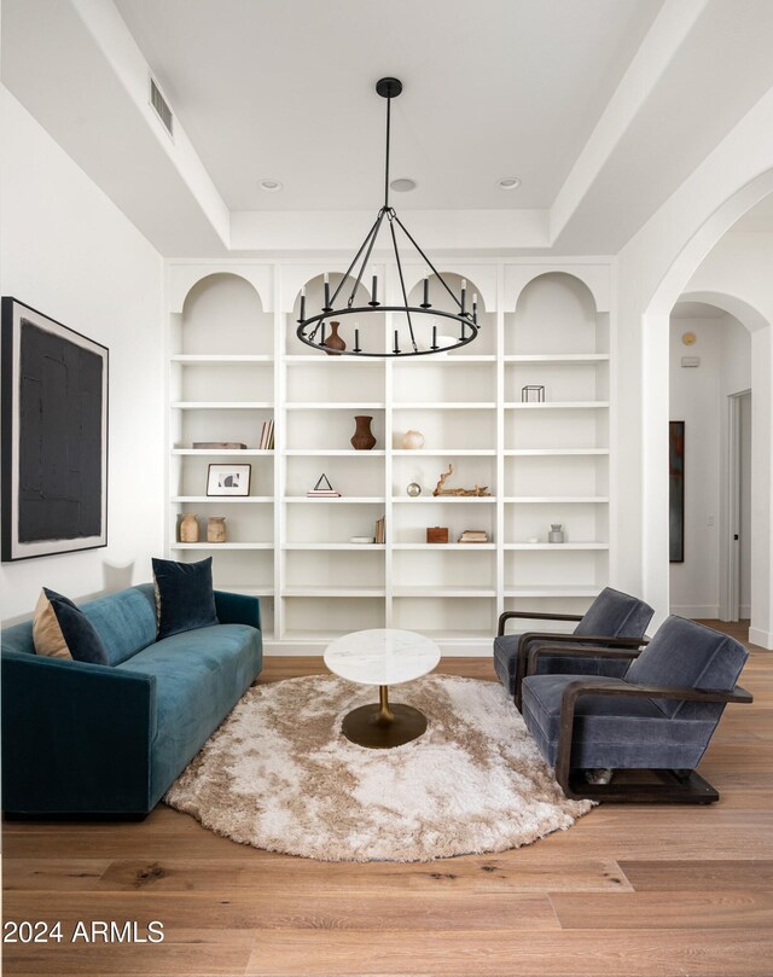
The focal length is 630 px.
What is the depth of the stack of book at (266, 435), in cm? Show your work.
Edge pixels: (268, 420), (266, 450)
Physical span ≈ 24.0 cm
Span in the image = sqrt((268 - 266)^2 + (450 - 420)^2) = 30 px
Depth = focal length * physical span / span in the image = 630 * 24.0 / 30 = 504.0 cm
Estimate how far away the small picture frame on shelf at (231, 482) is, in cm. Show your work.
Edge pixels: (206, 480), (250, 480)
Physical span ≈ 35.6 cm
Span in the image = 250 - 206 = 44 px
Depth = focal length * physical span / span in the image = 630 * 35.6 / 44 = 509.7 cm
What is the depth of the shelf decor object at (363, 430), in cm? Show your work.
Edge pixels: (363, 415), (363, 450)
Physical span ≈ 28.8 cm
Span in the image = 450 - 415 = 35 px
Depth = focal length * physical span / span in the image = 630 * 28.8 / 35 = 518.4 cm
